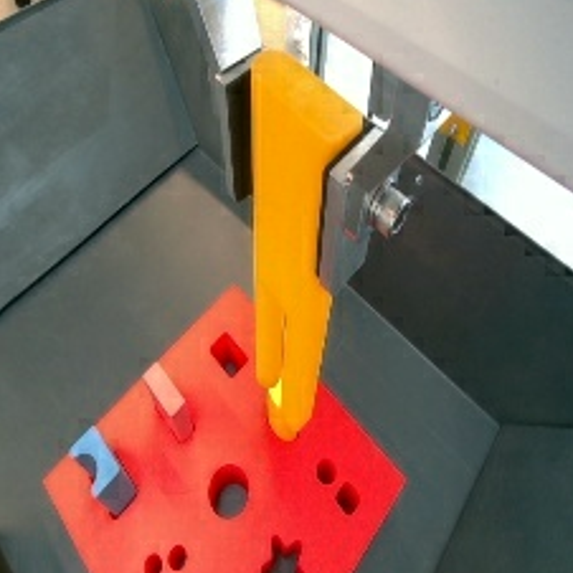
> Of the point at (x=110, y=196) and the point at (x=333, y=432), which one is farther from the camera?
The point at (x=110, y=196)
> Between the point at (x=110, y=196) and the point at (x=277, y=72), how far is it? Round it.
47 cm
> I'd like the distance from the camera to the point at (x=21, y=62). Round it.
47 cm
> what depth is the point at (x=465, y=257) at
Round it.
39 cm
